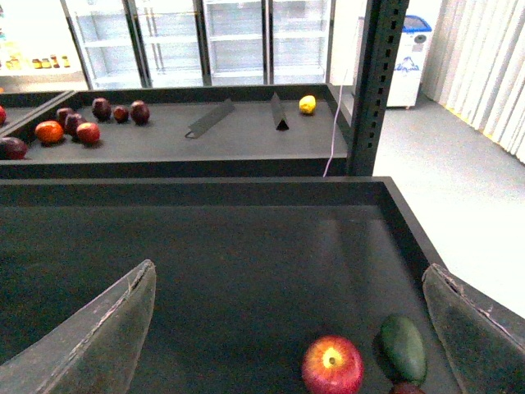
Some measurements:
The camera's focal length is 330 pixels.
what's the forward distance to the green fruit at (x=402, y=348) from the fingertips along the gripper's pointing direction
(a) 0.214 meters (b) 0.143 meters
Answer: a
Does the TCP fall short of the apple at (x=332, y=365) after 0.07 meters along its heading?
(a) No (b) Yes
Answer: b
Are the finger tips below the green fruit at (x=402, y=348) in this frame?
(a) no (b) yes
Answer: a
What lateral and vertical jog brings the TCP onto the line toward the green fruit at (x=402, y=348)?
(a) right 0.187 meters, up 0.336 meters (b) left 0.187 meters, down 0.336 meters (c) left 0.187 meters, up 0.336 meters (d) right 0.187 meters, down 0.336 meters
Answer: d
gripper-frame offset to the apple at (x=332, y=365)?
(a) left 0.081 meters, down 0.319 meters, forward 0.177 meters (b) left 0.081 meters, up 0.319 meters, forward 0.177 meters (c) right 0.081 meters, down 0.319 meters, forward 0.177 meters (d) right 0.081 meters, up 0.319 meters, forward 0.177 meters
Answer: c
